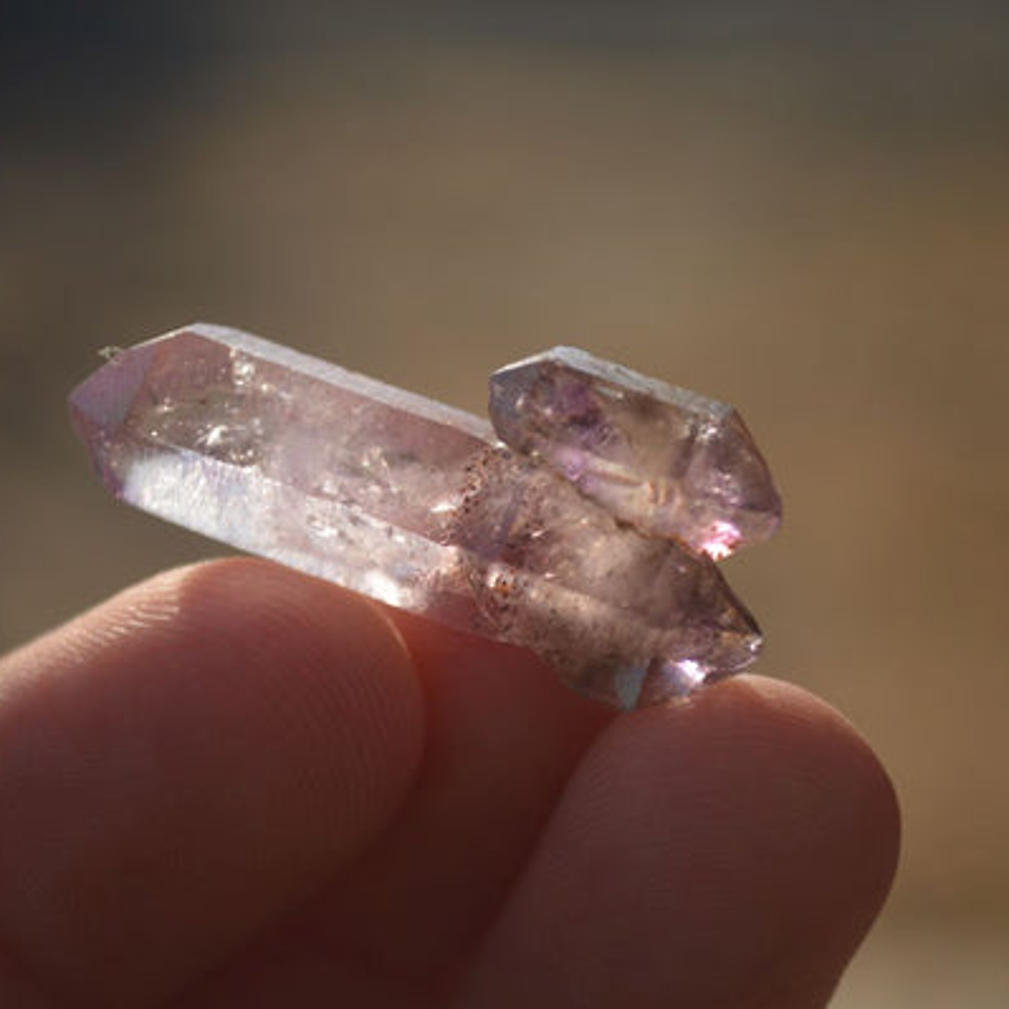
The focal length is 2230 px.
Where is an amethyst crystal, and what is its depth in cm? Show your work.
Position in the image: (456, 496)
Opposite edges: (72, 400), (770, 532)
Span in pixels = sqrt((770 - 72)^2 + (532 - 400)^2) = 710 px
Actual span ≈ 3.5 cm
Depth = focal length * actual span / span in pixels = 2230 * 3.5 / 710 = 11.0 cm
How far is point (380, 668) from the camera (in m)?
0.110
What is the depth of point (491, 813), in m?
0.112
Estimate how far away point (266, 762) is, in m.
0.108
